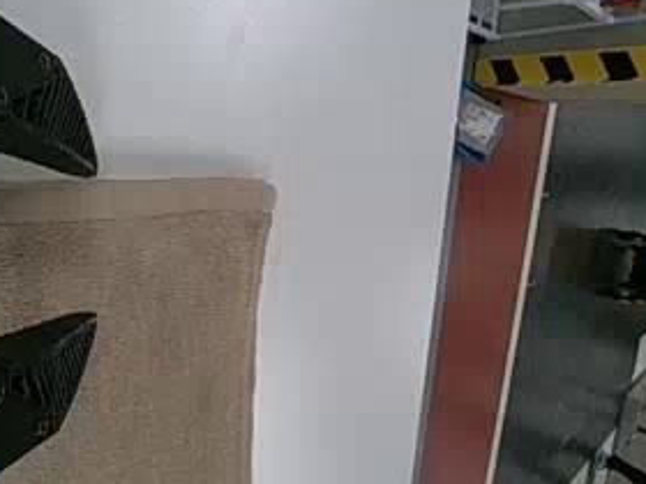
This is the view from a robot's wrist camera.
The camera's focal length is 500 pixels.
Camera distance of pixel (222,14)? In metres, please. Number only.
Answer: 0.253
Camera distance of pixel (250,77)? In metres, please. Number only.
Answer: 0.273
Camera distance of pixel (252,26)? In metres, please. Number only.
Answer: 0.268
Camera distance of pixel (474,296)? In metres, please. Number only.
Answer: 2.518
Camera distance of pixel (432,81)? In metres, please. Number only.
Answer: 0.396
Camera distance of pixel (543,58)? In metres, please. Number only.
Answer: 1.893
